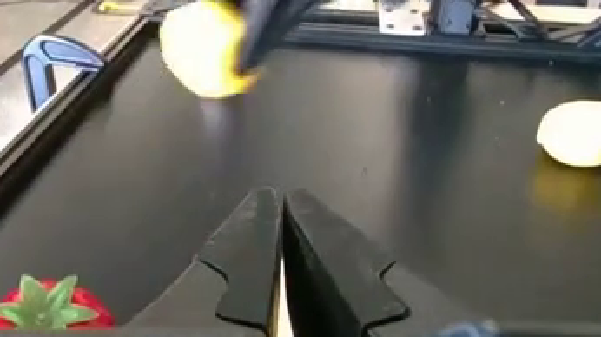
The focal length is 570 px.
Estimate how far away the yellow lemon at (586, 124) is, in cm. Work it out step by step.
Physical size ≈ 5.1 cm
Opposite edges: (586, 101), (586, 167)
Apparent size = 167 - 101 = 66 px
Depth = focal length × physical size / apparent size = 570 × 5.1 / 66 = 44.0 cm
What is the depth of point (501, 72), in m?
0.58
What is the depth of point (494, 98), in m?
0.53
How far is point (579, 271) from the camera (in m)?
0.35
